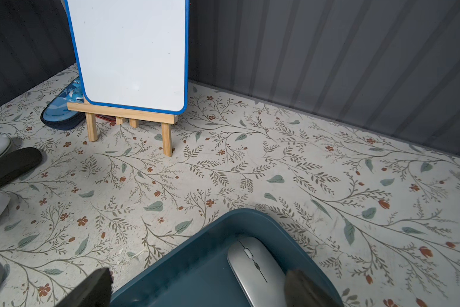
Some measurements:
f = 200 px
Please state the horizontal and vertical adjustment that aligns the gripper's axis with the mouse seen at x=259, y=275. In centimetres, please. right: 7.3 centimeters, then down: 14.0 centimeters
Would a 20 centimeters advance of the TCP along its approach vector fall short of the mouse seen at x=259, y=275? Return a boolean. false
